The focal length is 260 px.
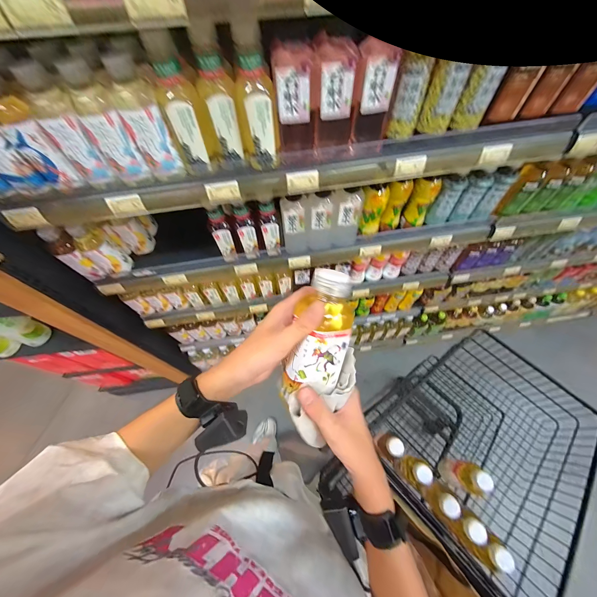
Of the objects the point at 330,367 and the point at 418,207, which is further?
the point at 418,207

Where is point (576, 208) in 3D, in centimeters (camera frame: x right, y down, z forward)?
(88.2, -28.5, 81.1)

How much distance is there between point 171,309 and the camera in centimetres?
96.3

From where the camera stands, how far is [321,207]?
2.080 feet

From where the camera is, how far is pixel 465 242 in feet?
2.883

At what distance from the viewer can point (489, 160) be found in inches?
22.64

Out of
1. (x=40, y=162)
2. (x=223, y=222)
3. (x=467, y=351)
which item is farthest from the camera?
(x=467, y=351)

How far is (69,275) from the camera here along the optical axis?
0.709m

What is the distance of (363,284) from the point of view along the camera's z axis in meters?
1.015

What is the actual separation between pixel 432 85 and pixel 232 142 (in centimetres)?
37.7

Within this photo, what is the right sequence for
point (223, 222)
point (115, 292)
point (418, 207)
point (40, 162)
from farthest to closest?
1. point (115, 292)
2. point (418, 207)
3. point (223, 222)
4. point (40, 162)

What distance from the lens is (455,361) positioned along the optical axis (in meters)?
0.934

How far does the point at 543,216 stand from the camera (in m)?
0.820

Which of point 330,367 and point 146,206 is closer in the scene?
point 330,367

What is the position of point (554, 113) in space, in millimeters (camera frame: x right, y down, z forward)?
(533, -387, 534)

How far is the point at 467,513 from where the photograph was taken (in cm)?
60.5

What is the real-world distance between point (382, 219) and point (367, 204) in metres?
0.093

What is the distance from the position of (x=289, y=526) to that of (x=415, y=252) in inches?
32.69

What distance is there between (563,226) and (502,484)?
84.8 centimetres

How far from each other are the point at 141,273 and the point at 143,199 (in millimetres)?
291

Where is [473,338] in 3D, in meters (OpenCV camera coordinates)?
(0.579, 0.131, 0.847)

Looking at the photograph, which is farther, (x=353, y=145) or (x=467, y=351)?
(x=467, y=351)

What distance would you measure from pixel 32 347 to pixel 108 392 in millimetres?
718
